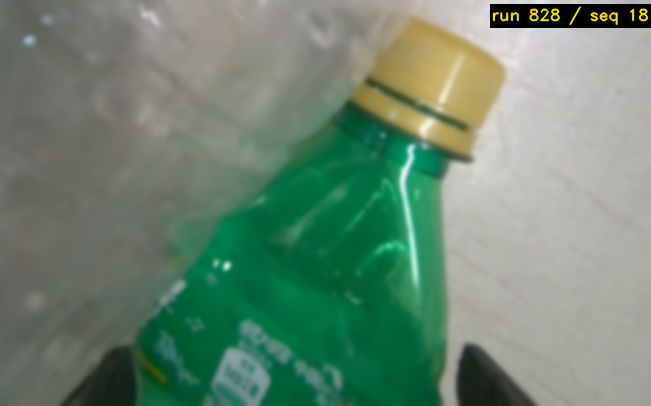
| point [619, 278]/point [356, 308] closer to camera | point [356, 308] |
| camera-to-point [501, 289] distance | 5.0 in |
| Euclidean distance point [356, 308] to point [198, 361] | 1.4 in |
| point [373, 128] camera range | 3.1 in |
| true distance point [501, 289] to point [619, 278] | 1.2 in |
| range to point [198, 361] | 3.6 in |
